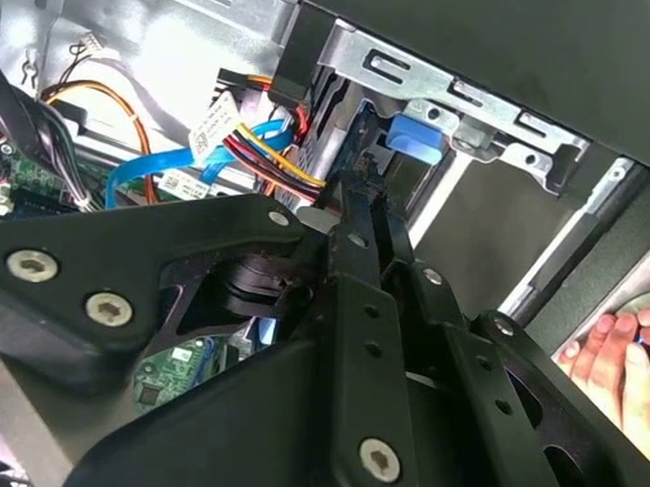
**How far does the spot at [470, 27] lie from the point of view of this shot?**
4.9 in.

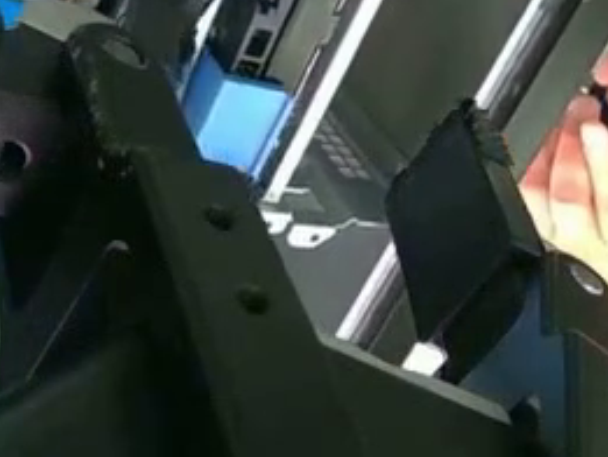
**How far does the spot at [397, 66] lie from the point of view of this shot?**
12.1 in.

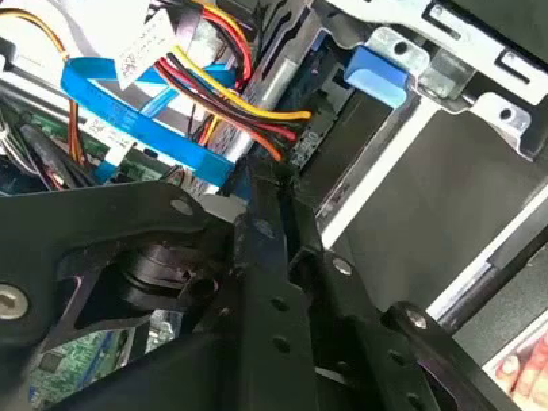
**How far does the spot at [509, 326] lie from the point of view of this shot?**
6.7 in.

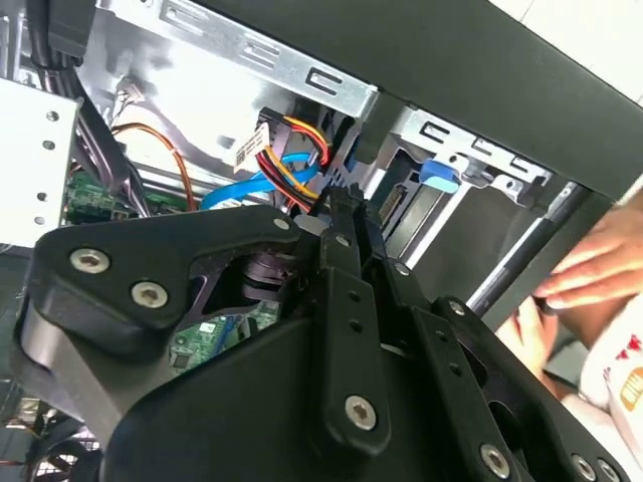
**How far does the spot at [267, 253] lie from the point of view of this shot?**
4.2 in.

